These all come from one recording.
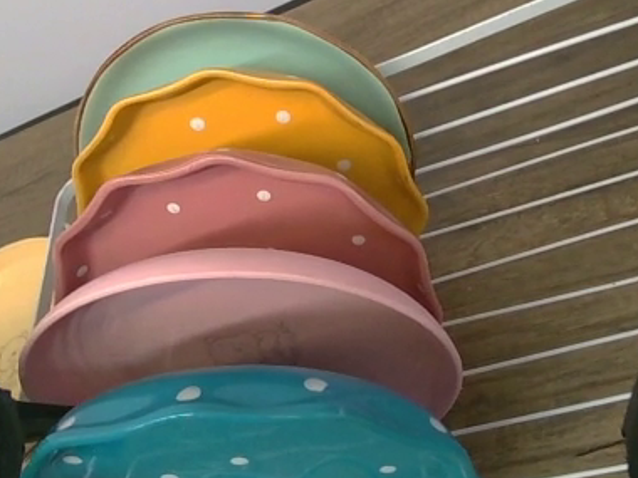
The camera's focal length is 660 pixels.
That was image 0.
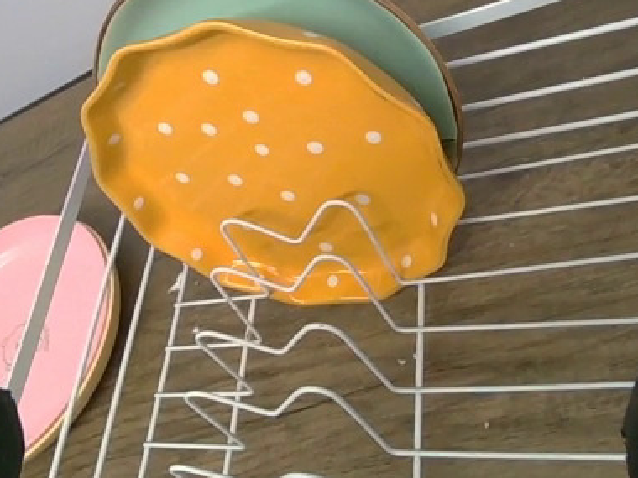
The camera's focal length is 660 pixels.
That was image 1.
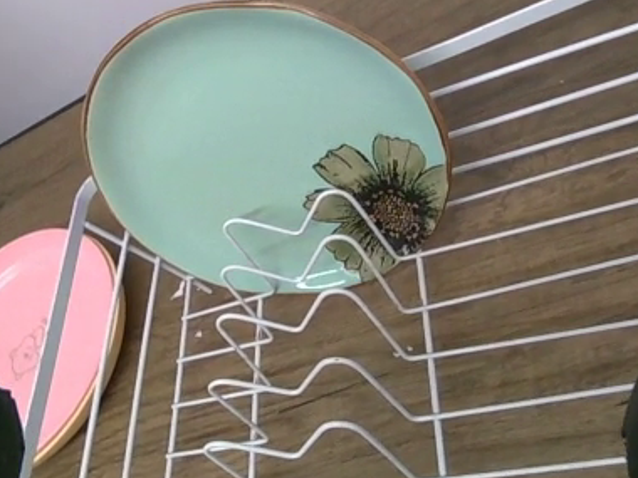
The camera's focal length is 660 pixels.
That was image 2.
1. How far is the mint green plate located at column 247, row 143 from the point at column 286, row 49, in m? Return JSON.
{"result_m": 0.064}
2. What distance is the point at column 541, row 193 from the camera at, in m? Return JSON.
{"result_m": 0.387}
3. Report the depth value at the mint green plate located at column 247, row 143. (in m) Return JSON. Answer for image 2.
{"result_m": 0.354}
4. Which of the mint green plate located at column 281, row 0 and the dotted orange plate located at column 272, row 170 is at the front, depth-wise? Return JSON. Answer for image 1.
{"result": "mint green plate"}
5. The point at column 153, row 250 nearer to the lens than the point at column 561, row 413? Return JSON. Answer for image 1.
{"result": false}
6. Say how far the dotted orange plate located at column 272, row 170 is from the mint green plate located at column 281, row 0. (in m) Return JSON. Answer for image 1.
{"result_m": 0.088}
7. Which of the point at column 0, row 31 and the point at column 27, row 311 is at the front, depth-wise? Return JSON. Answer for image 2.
{"result": "point at column 27, row 311"}
